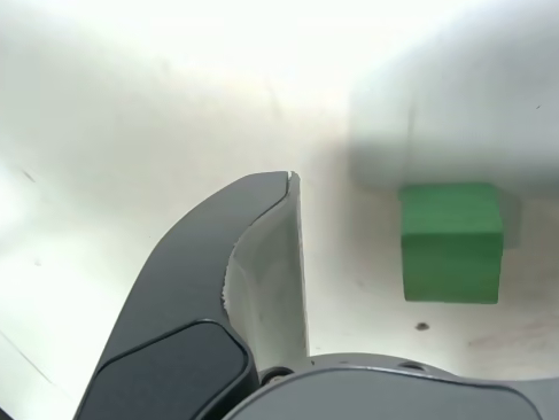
Question: Kindly provide the distance between the green cube at [450, 241] and the spot at [525, 171].
Answer: They're about 5.3 cm apart.

Question: From this vantage point, how far off is the spot at [511, 77]?
Answer: It's about 17.6 cm away.

Question: Looking at this photo, what's the depth of the green cube at [450, 241]?
Answer: Approximately 17.8 cm.

Question: Which is further into the scene, the spot at [183, 191] or the spot at [525, 171]?
Answer: The more distant is the spot at [183, 191].

